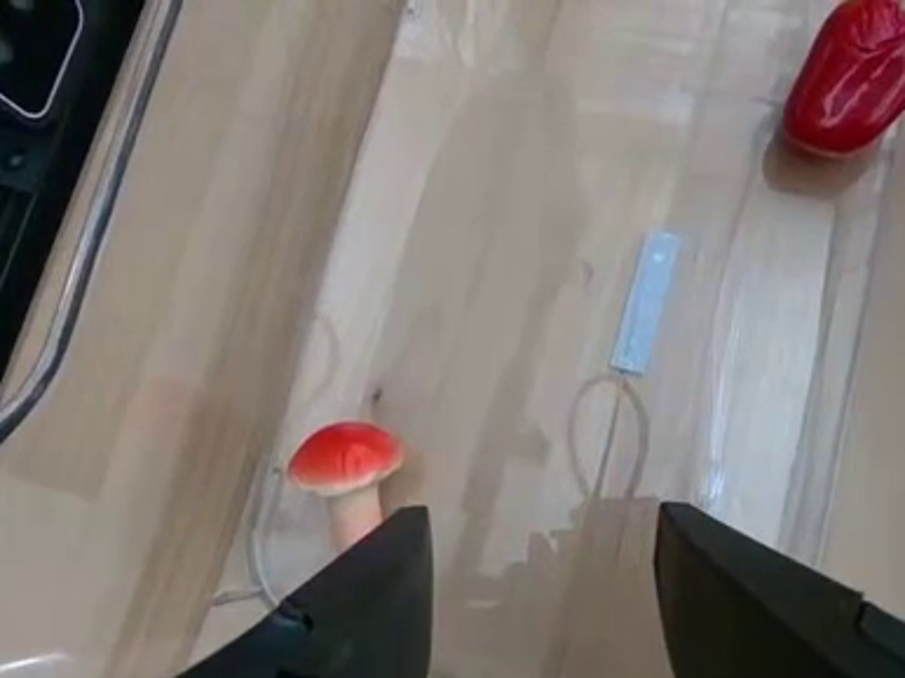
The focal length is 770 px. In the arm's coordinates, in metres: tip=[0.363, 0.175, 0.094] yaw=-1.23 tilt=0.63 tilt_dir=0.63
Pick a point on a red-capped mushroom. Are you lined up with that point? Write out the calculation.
Red-capped mushroom: at (348, 456)
Going straight down, the gripper lands at: (579, 581)
Error right in the image ≈ -0.053 m
Error up in the image ≈ 0.028 m
Image right, in the arm's axes = (cos(yaw), sin(yaw)) = (cos(-1.23), sin(-1.23)) = (0.334, -0.942)
Image up, in the arm's axes = (-sin(yaw), cos(yaw)) = (0.942, 0.334)
Move = error right × image right + error up × image up = -0.053 × (0.334, -0.942) + 0.028 × (0.942, 0.334) = (0.009, 0.059) m
Goal = tip + move = (0.363, 0.175) + (0.009, 0.059) = (0.372, 0.234) m
Distance to move = √(0.009² + 0.059²) = 0.060 m
Lined up (within 0.02 m)? 0.060 ≥ 0.02, so no
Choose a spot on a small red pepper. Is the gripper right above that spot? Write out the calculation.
Small red pepper: at (873, 55)
Going straight down, the gripper lands at: (579, 581)
Error right in the image ≈ 0.076 m
Error up in the image ≈ 0.121 m
Image right, in the arm's axes = (cos(yaw), sin(yaw)) = (cos(-1.23), sin(-1.23)) = (0.334, -0.942)
Image up, in the arm's axes = (-sin(yaw), cos(yaw)) = (0.942, 0.334)
Move = error right × image right + error up × image up = 0.076 × (0.334, -0.942) + 0.121 × (0.942, 0.334) = (0.139, -0.031) m
Goal = tip + move = (0.363, 0.175) + (0.139, -0.031) = (0.502, 0.144) m
Distance to move = √(0.139² + (-0.031)²) = 0.142 m
Lined up (within 0.02 m)? 0.142 ≥ 0.02, so no
